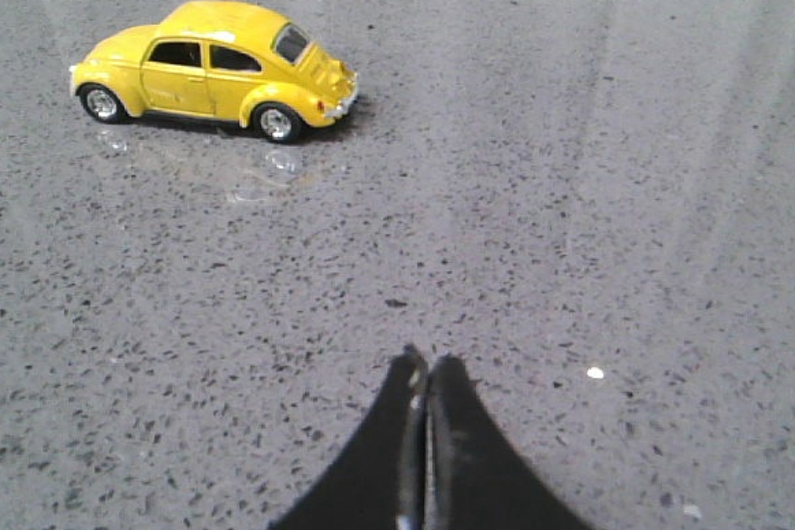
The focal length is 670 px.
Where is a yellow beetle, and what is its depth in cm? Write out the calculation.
Location: (234, 62)
Edge pixels: (90, 52), (356, 83)
Size in pixels = sqrt((356 - 90)^2 + (83 - 52)^2) = 268 px
True size: about 10.2 cm
Depth = focal length * true size / size in pixels = 670 * 10.2 / 268 = 25.5 cm
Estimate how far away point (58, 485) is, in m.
0.145
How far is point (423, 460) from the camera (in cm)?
8.8
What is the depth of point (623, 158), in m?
0.260
